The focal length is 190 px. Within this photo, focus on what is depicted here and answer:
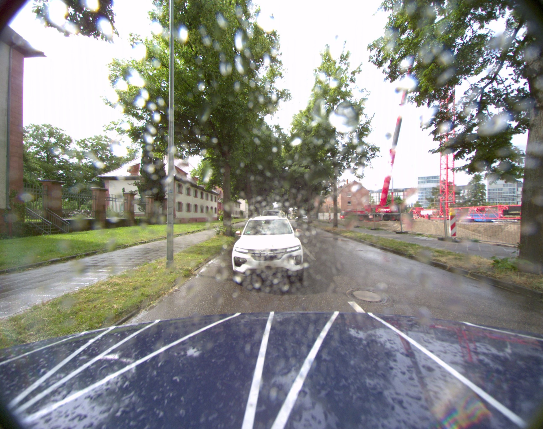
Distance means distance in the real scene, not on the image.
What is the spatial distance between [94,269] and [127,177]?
29.2 meters

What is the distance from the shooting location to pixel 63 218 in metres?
13.9

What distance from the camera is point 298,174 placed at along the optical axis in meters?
26.3

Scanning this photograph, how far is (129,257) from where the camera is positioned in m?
7.08

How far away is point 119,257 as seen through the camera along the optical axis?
6897mm

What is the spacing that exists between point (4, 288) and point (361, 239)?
43.1ft

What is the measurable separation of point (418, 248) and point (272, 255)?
7.45 meters

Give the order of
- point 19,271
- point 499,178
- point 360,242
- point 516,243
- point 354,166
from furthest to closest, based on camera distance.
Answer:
point 516,243, point 354,166, point 360,242, point 499,178, point 19,271

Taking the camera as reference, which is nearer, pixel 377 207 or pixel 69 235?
pixel 69 235

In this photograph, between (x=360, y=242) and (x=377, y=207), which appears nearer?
(x=360, y=242)

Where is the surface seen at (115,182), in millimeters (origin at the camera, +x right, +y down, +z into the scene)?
(-23961, -5153, 29013)

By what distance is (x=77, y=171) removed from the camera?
33976mm

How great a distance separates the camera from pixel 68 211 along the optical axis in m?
14.4

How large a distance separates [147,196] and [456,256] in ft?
90.9

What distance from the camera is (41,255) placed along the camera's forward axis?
244 inches

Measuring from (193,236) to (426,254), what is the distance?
12953mm

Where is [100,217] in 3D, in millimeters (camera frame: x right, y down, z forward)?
(-14999, 63, 16587)

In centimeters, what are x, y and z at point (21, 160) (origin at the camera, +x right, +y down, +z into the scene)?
(-1507, -335, 1144)

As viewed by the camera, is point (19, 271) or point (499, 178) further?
point (499, 178)

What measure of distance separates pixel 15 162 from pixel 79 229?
552 cm

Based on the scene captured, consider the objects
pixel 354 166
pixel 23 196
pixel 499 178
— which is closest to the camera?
pixel 499 178

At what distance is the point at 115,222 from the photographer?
1817 centimetres

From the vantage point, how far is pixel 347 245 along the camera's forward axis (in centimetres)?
1027
